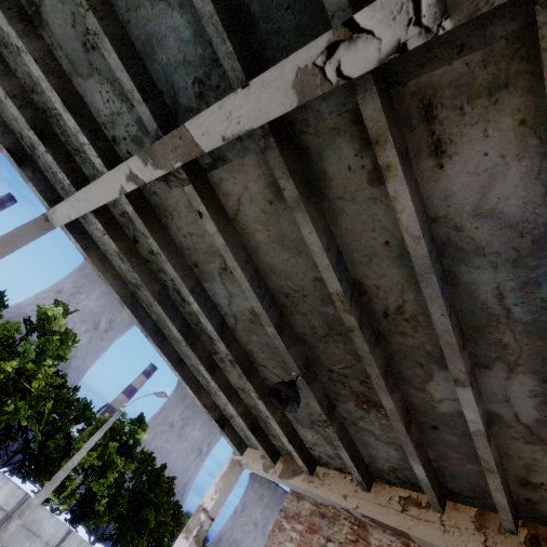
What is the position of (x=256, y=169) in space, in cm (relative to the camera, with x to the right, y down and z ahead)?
(-19, -117, 386)

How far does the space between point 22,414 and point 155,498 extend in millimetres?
10354

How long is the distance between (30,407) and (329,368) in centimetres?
2214

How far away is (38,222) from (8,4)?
3.00m

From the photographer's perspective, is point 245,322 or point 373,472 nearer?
point 245,322

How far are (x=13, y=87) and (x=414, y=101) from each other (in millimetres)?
5212

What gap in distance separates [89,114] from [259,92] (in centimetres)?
309

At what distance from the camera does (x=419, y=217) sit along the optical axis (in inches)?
124

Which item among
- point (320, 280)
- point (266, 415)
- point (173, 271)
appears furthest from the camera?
point (266, 415)

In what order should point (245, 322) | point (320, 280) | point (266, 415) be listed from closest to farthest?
point (320, 280), point (245, 322), point (266, 415)

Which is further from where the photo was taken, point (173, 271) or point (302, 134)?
point (173, 271)

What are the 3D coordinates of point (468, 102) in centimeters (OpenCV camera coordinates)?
(149, -131, 268)

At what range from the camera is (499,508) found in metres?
5.07

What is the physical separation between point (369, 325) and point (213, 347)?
11.0ft

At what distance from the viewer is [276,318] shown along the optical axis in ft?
16.4

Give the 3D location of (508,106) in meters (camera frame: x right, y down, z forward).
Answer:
(1.73, -1.23, 2.59)

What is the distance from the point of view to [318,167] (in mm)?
3526

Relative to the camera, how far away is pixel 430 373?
4519 mm

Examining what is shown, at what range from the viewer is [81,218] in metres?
6.09

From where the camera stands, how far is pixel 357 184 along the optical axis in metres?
3.45

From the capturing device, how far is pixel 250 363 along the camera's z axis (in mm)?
6279

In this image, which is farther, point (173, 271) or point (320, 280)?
point (173, 271)

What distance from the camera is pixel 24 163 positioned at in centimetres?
556
